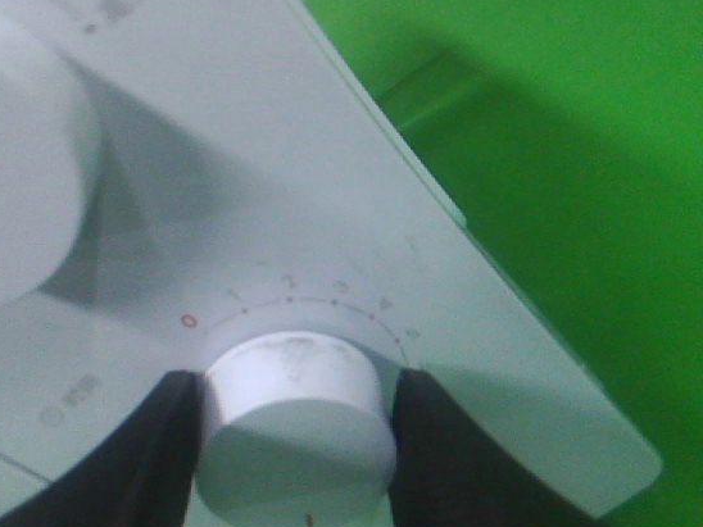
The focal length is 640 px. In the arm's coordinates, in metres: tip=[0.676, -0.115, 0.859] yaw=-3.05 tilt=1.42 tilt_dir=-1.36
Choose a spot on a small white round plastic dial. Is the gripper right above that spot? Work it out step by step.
Small white round plastic dial: at (289, 448)
Going straight down, the gripper lands at: (294, 419)
Gap right in the image ≈ 0.003 m
Gap up in the image ≈ -0.012 m
Image right, in the arm's axes = (cos(yaw), sin(yaw)) = (cos(-3.05), sin(-3.05)) = (-0.996, -0.091)
Image up, in the arm's axes = (-sin(yaw), cos(yaw)) = (0.091, -0.996)
Move = gap right · image right + gap up · image up = 0.003 · (-0.996, -0.091) + (-0.012) · (0.091, -0.996) = (-0.004, 0.012) m
New position = tip + move = (0.676, -0.115) + (-0.004, 0.012) = (0.672, -0.103) m
Length of the move = √((-0.004)² + 0.012²) = 0.013 m
Lined up (within 0.02 m)? 0.013 < 0.02, so yes
